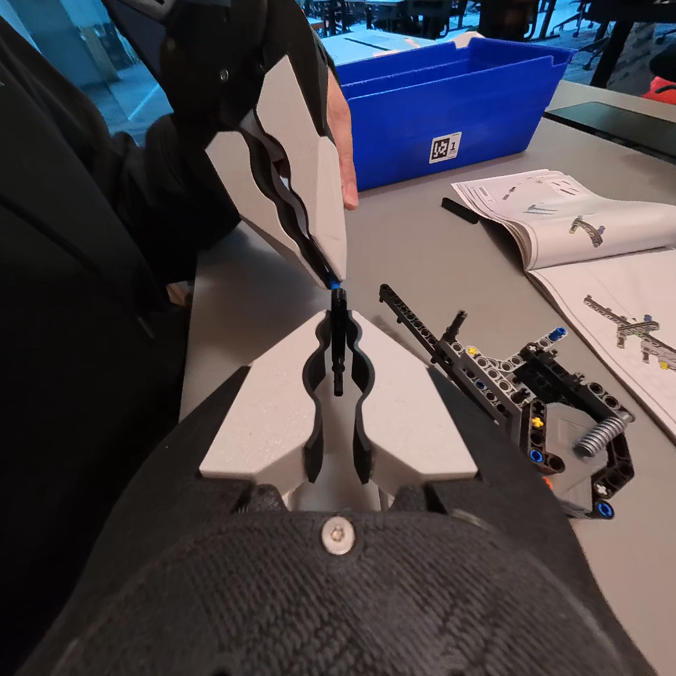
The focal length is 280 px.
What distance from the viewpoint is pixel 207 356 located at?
0.235 meters

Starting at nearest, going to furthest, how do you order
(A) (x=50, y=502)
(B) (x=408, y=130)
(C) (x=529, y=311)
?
(A) (x=50, y=502) → (C) (x=529, y=311) → (B) (x=408, y=130)

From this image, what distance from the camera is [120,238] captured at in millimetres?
213

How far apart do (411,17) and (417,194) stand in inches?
171.84

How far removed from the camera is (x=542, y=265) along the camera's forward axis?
0.250 metres

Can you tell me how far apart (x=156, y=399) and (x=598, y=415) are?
0.844 feet

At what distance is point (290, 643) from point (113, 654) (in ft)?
0.077

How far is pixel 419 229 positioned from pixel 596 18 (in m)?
2.276

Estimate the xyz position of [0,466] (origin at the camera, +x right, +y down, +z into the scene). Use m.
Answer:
(-0.152, 0.058, 0.127)

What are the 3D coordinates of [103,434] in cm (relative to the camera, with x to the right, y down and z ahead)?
(-13.1, 5.4, 15.8)

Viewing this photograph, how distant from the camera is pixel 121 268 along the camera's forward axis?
20.4 cm

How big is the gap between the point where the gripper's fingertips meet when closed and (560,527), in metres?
0.119

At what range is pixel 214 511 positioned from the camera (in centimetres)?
5.6

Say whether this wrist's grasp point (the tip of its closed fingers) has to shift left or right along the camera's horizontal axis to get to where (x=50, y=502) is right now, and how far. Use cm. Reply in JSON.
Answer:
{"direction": "left", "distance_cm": 14.0}

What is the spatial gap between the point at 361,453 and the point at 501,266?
0.852 ft

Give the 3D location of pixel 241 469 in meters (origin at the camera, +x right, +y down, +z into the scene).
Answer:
(-0.022, 0.030, 0.064)

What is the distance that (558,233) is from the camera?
0.791ft

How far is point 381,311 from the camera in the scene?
0.808 feet

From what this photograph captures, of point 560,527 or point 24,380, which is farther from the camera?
point 24,380

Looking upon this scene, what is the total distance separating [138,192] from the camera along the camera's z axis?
0.285 m

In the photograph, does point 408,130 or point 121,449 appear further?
point 408,130

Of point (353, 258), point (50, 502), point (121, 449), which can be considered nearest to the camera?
point (50, 502)

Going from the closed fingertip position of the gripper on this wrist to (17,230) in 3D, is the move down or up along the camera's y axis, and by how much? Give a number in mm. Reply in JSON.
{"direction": "up", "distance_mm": 43}

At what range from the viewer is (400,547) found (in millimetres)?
48

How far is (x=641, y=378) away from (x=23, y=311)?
1.182ft

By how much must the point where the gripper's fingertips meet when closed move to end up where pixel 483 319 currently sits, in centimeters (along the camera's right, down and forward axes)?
(11.7, 0.0, 7.5)

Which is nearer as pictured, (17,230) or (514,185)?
(17,230)
